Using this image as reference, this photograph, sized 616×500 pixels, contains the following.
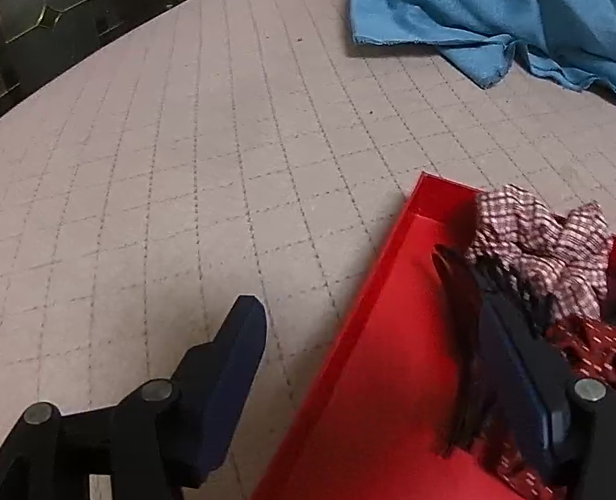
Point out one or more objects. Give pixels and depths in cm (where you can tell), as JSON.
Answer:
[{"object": "checked scrunchie", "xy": [541, 241], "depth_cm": 20.2}, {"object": "black hair clip", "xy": [470, 319]}, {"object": "red tray", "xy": [379, 424], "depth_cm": 18.3}]

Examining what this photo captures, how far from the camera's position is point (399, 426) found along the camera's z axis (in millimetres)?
182

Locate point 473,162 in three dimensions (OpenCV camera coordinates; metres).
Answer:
(0.126, -0.065, 0.308)

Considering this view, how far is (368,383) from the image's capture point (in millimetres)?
197

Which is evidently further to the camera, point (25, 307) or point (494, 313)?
point (25, 307)

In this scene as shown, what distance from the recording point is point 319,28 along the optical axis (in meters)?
0.464

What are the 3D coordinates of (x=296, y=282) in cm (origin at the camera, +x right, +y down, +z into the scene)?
(-0.6, 1.8, 24.3)

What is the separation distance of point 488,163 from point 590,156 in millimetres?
107

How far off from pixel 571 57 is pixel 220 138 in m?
0.403

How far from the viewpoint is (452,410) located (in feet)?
0.606

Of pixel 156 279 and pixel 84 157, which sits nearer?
pixel 156 279

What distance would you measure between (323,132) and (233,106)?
0.091 metres

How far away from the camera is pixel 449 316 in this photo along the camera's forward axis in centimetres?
21.8

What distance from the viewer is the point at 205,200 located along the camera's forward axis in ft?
0.949

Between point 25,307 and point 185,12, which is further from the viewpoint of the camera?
point 185,12

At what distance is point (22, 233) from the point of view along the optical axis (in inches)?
10.78

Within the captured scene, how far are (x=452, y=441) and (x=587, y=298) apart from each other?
98 mm

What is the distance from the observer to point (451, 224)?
0.259m
